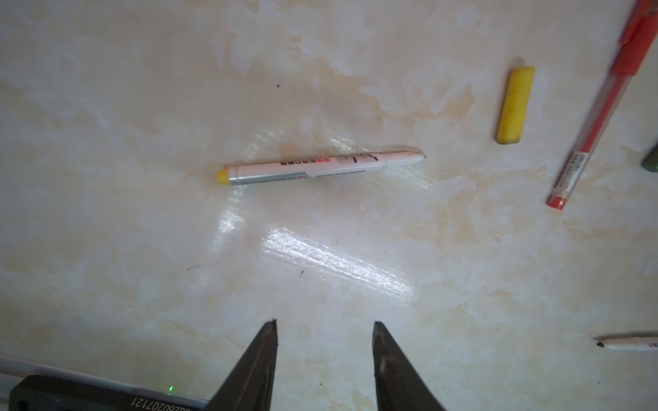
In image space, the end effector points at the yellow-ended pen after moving up.
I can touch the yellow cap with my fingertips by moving 11.6 centimeters to the right, 7.4 centimeters up and 8.7 centimeters forward.
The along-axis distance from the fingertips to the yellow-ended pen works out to 7.4 centimeters.
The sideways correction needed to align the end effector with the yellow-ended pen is 0.3 centimeters to the left.
